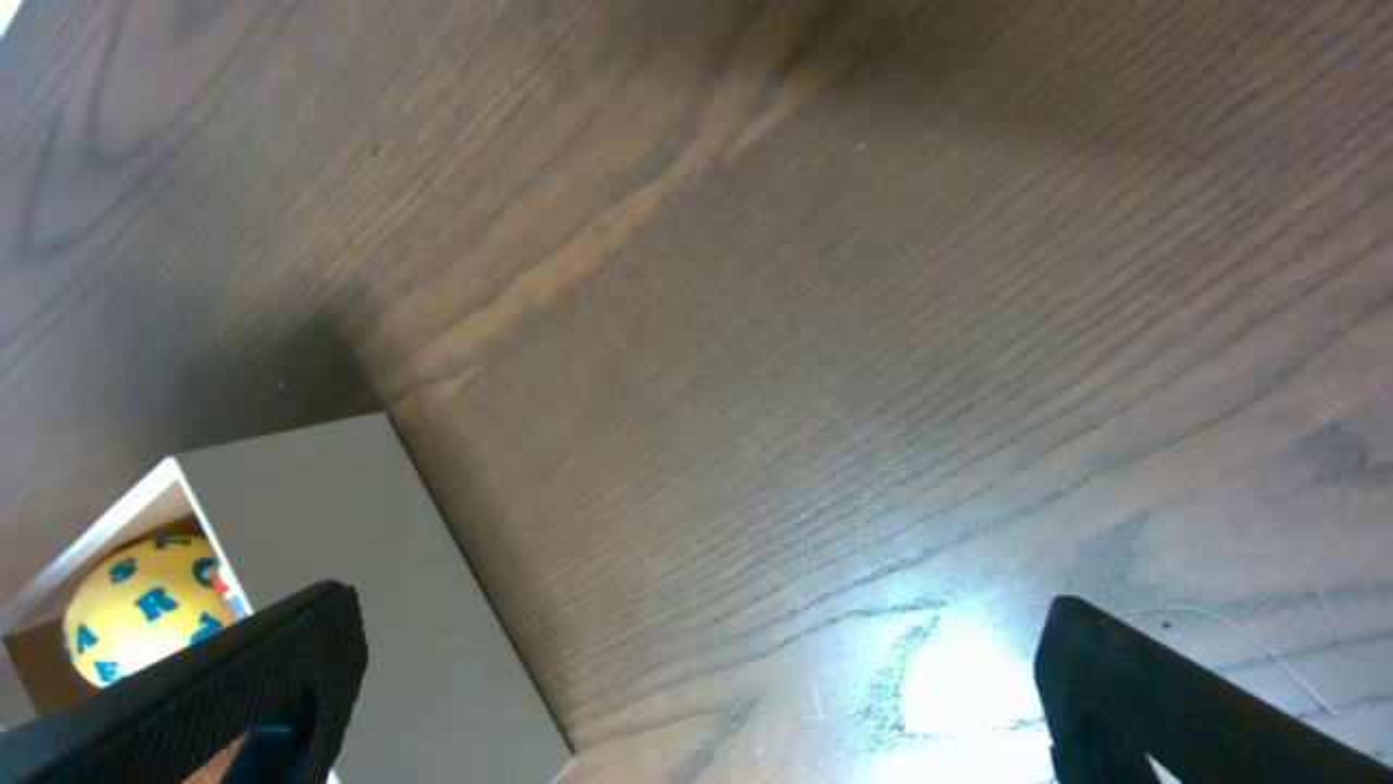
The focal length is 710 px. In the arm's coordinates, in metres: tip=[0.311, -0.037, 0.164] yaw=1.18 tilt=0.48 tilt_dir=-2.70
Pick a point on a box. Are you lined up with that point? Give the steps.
Box: at (307, 504)
Going straight down, the gripper lands at: (867, 434)
Error right in the picture: about -0.208 m
Error up in the picture: about -0.031 m
Picture right, in the arm's axes = (cos(yaw), sin(yaw)) = (cos(1.18), sin(1.18)) = (0.381, 0.925)
Picture up, in the arm's axes = (-sin(yaw), cos(yaw)) = (-0.925, 0.381)
Move = error right * picture right + error up * picture up = -0.208 * (0.381, 0.925) + (-0.031) * (-0.925, 0.381) = (-0.051, -0.204) m
Goal = tip + move = (0.311, -0.037) + (-0.051, -0.204) = (0.260, -0.241) m
Distance to move = sqrt((-0.051)^2 + (-0.204)^2) = 0.210 m
Lined up (within 0.02 m)? 0.210 >= 0.02, so no
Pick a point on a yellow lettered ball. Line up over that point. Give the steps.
Yellow lettered ball: at (146, 608)
Going straight down, the gripper lands at: (867, 434)
Error right in the picture: about -0.272 m
Error up in the picture: about -0.077 m
Picture right, in the arm's axes = (cos(yaw), sin(yaw)) = (cos(1.18), sin(1.18)) = (0.381, 0.925)
Picture up, in the arm's axes = (-sin(yaw), cos(yaw)) = (-0.925, 0.381)
Move = error right * picture right + error up * picture up = -0.272 * (0.381, 0.925) + (-0.077) * (-0.925, 0.381) = (-0.032, -0.281) m
Goal = tip + move = (0.311, -0.037) + (-0.032, -0.281) = (0.279, -0.318) m
Distance to move = sqrt((-0.032)^2 + (-0.281)^2) = 0.283 m
Lined up before the move (within 0.02 m)? 0.283 >= 0.02, so no
